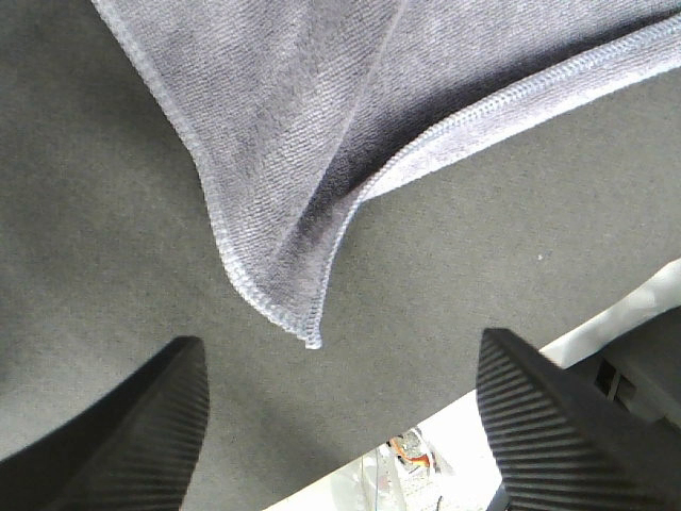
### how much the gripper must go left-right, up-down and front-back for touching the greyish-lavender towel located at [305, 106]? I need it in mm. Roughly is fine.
10 millimeters to the left, 49 millimeters up, 82 millimeters forward

